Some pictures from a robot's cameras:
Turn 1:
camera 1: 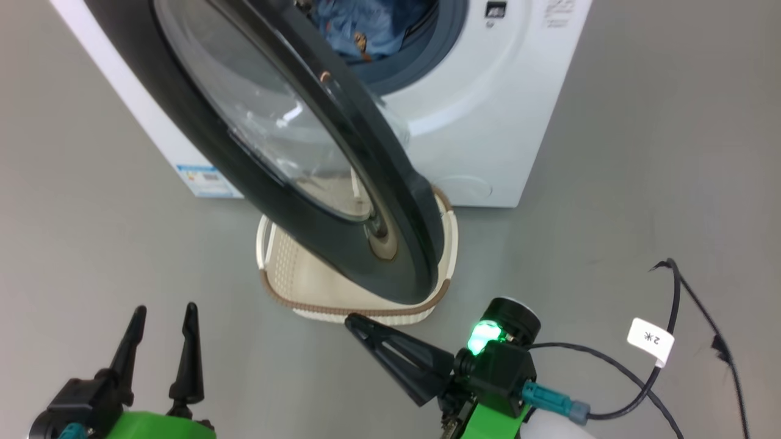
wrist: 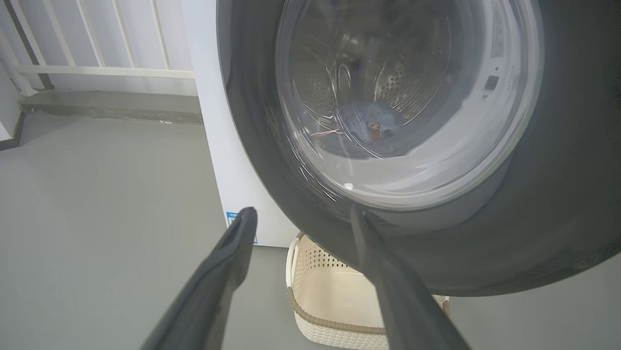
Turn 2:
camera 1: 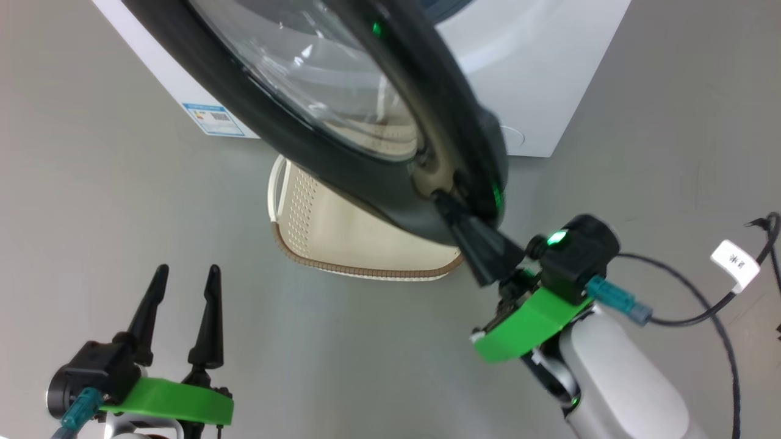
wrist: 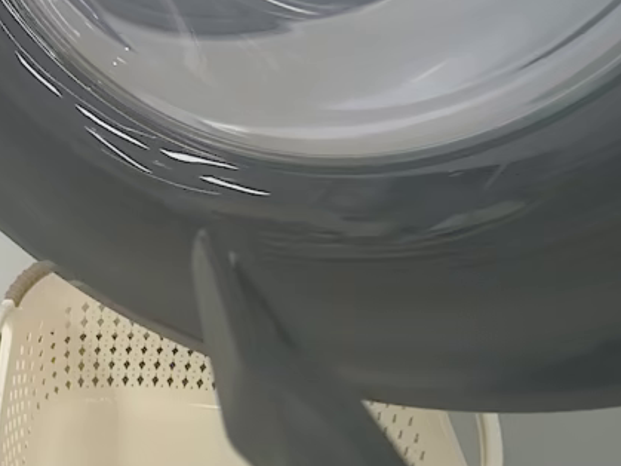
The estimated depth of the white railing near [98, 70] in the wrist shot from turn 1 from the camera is 99.8 centimetres.
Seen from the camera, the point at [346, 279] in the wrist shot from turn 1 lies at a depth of 55.8 centimetres.
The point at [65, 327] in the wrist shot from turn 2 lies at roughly 50.0 centimetres from the camera.
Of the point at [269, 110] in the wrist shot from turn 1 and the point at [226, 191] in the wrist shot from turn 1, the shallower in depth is the point at [269, 110] in the wrist shot from turn 1.
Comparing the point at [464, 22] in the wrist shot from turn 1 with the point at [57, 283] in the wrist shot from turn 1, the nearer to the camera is the point at [464, 22] in the wrist shot from turn 1.
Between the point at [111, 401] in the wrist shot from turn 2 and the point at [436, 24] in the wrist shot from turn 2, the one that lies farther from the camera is the point at [111, 401] in the wrist shot from turn 2.
